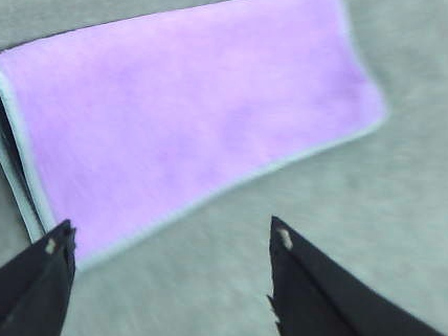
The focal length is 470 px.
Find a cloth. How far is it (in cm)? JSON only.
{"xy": [120, 121], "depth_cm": 25.8}
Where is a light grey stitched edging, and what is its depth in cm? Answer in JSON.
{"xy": [31, 200], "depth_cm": 23.0}
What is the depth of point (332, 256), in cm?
30.2
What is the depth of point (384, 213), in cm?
33.3
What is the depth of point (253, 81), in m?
0.313
